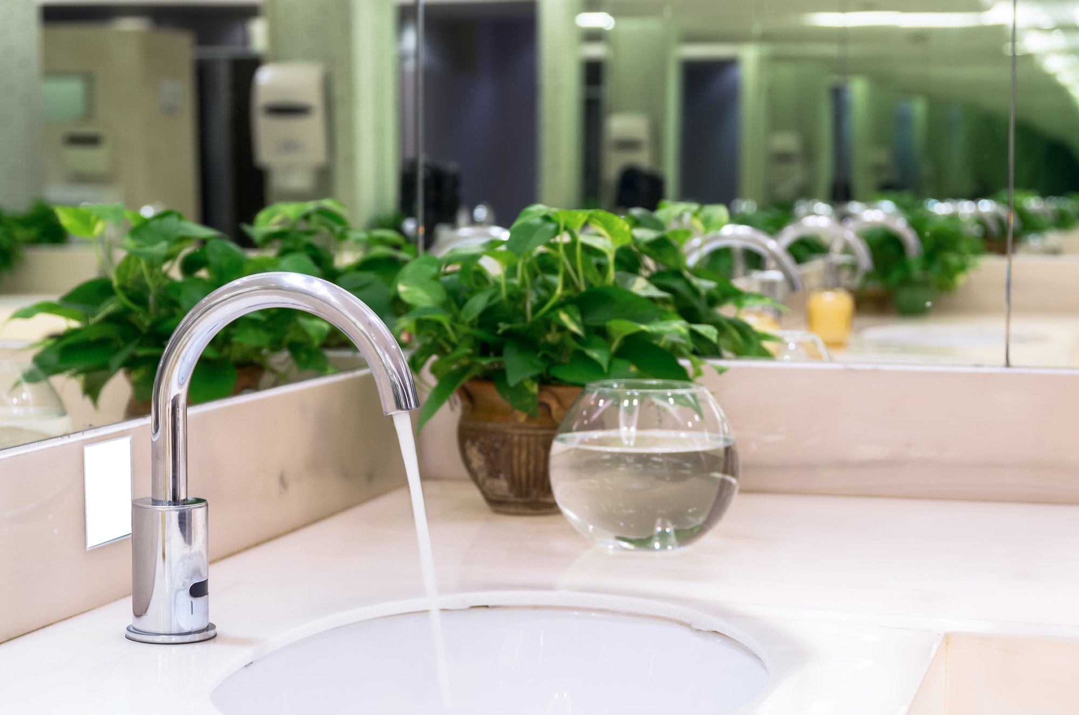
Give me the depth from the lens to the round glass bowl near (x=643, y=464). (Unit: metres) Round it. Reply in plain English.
Roughly 1.5 metres.
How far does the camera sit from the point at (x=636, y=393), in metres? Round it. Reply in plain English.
It's 1.5 metres away.
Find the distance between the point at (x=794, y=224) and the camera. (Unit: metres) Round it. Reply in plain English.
It's about 2.0 metres away.
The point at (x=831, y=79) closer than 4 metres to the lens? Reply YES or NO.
YES.
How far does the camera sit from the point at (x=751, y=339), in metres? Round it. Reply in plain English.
1.8 metres or so.
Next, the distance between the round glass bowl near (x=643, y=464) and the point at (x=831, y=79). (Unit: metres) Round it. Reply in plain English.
The distance is about 0.6 metres.
